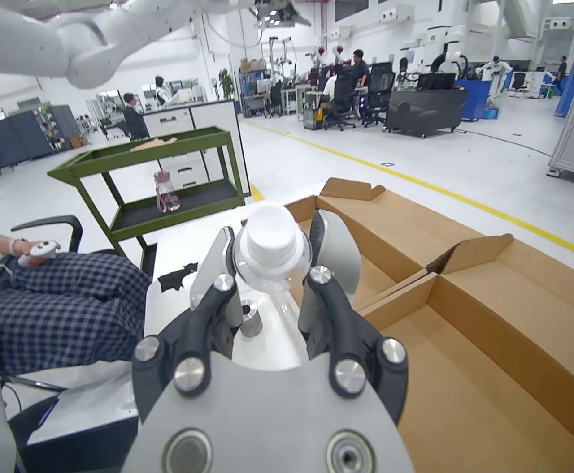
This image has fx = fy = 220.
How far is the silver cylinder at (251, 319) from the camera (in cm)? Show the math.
Physical size ≈ 6.1 cm
Endpoints: (251, 300), (251, 337)
Size in pixels = 337 - 300 = 37 px
Depth = focal length × physical size / size in pixels = 220 × 6.1 / 37 = 36.3 cm
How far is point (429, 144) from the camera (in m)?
2.998
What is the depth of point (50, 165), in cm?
377.1
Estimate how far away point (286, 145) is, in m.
3.663
